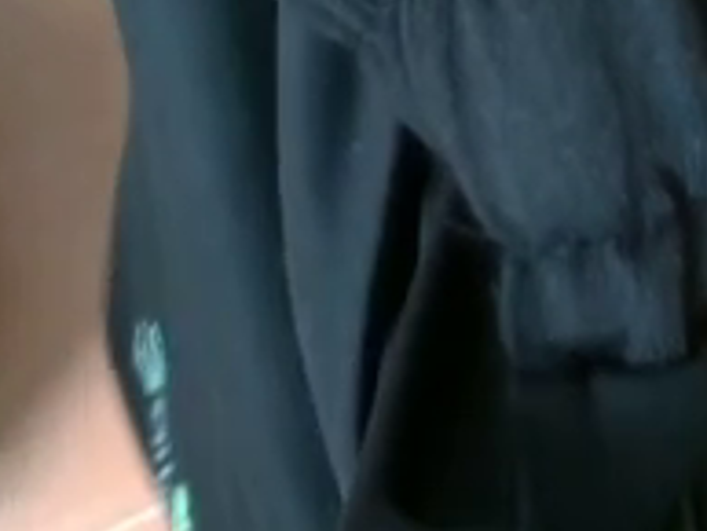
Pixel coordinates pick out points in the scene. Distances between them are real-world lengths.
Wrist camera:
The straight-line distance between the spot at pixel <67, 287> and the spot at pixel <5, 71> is 20.6 cm.
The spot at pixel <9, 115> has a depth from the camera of 111.0 cm.
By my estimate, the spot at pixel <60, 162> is 111.6 cm from the camera.
